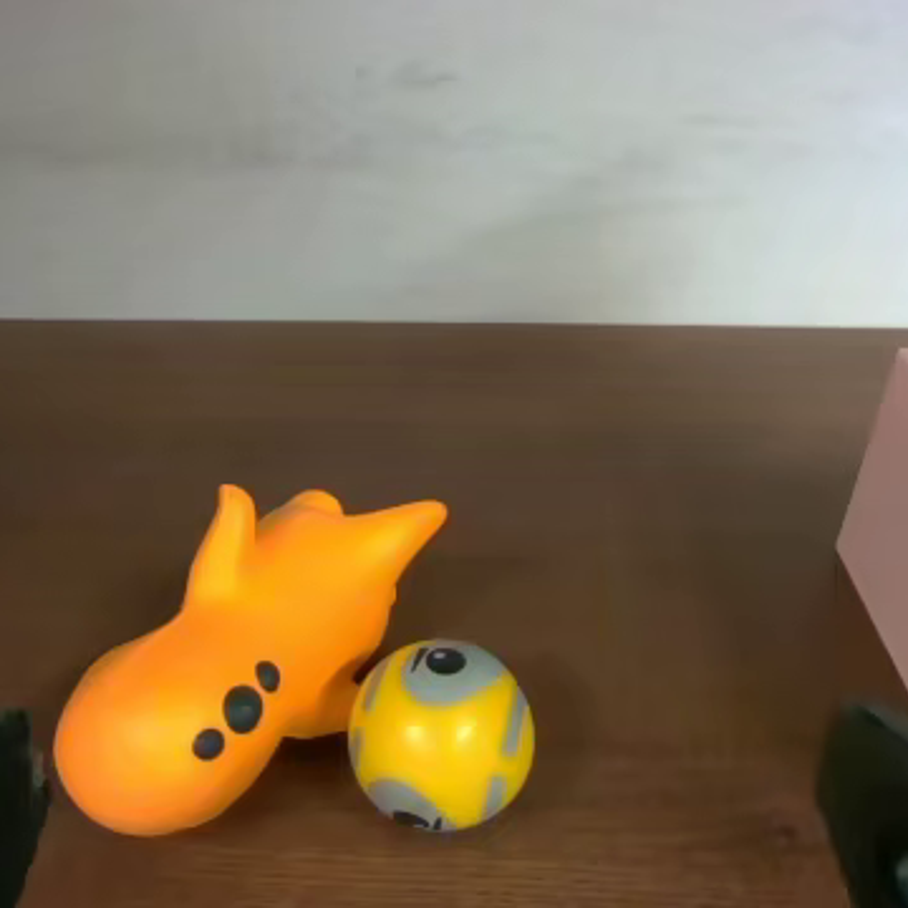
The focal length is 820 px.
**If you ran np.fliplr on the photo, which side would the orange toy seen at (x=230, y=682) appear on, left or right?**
right

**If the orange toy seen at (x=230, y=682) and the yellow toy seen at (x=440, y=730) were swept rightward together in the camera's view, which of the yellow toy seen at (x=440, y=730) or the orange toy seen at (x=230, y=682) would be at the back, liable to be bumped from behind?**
the orange toy

